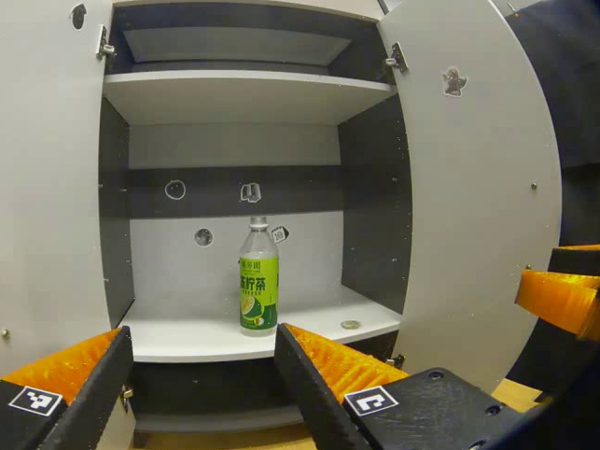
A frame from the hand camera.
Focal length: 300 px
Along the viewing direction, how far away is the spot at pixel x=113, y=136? Close to 390 mm.
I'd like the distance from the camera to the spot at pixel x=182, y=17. 348 mm, roughly.
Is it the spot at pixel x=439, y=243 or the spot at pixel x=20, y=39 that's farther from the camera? That would be the spot at pixel x=439, y=243.
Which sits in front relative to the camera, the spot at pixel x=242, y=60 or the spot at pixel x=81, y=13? That's the spot at pixel x=81, y=13.
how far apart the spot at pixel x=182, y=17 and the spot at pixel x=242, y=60 I get 222 mm.
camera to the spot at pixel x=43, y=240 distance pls It's about 164 mm away.
